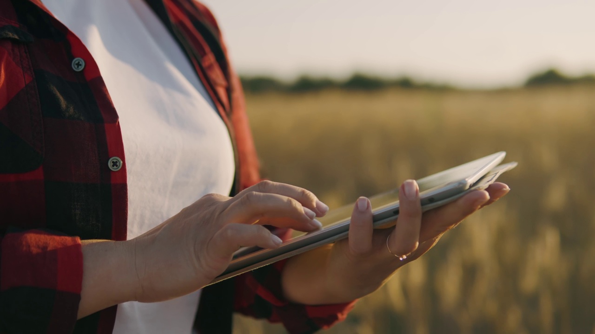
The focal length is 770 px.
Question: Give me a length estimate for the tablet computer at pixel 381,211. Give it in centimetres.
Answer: 24.0 centimetres

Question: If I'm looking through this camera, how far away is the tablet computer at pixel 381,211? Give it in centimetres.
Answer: 56.2 centimetres

